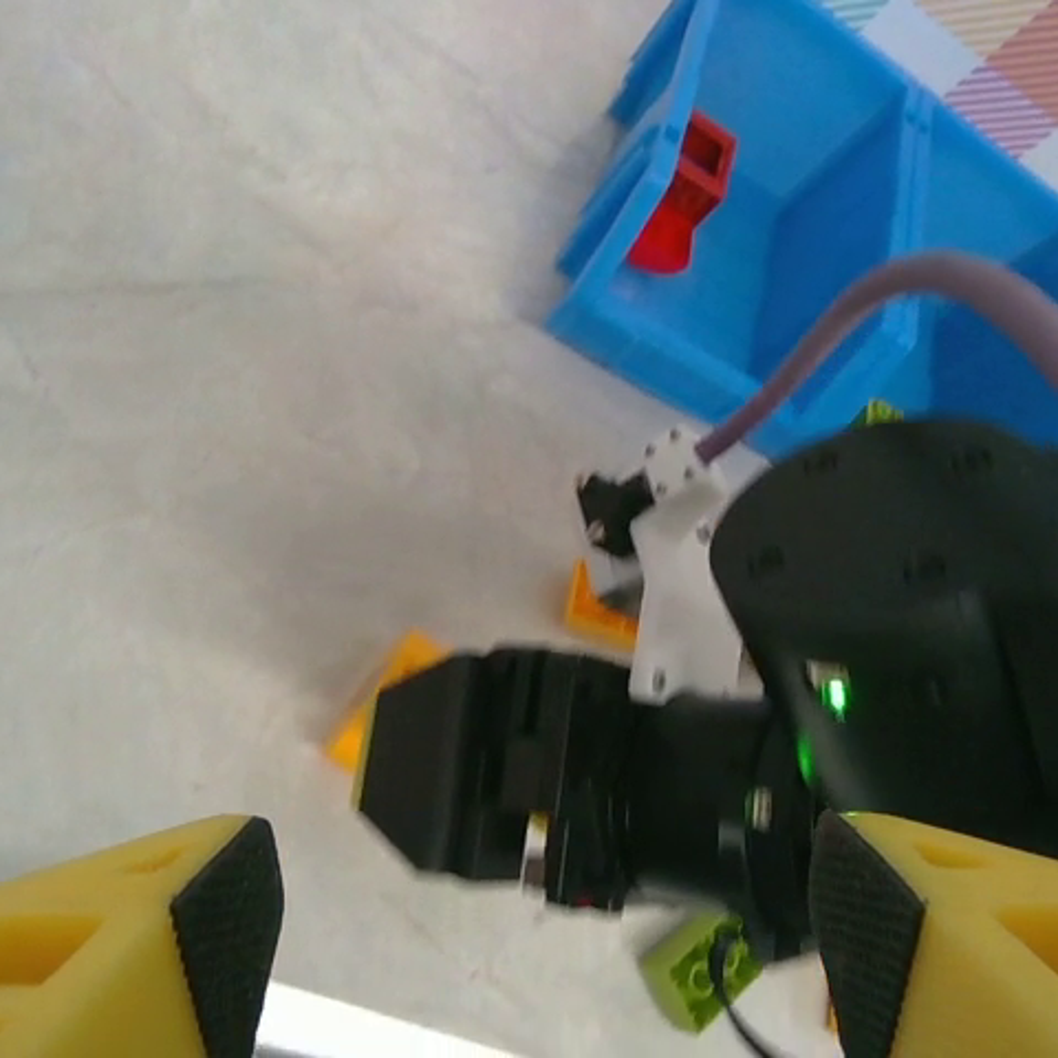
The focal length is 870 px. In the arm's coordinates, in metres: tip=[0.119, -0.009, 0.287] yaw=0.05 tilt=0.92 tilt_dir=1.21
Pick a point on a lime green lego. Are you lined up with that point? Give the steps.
Lime green lego: pixel (675, 964)
Where the gripper would land if lowered vertically: (196, 862)
Error right in the image ≈ 0.198 m
Error up in the image ≈ -0.043 m
Image right, in the arm's axes = (cos(yaw), sin(yaw)) = (cos(0.05), sin(0.05)) = (0.999, 0.050)
Image up, in the arm's axes = (-sin(yaw), cos(yaw)) = (-0.050, 0.999)
Move = error right × image right + error up × image up = 0.198 × (0.999, 0.050) + (-0.043) × (-0.050, 0.999) = (0.200, -0.033) m
New position = tip + move = (0.119, -0.009) + (0.200, -0.033) = (0.319, -0.042) m
Distance to move = √(0.200² + (-0.033)²) = 0.203 m
Lined up (within 0.02 m)? 0.203 ≥ 0.02, so no
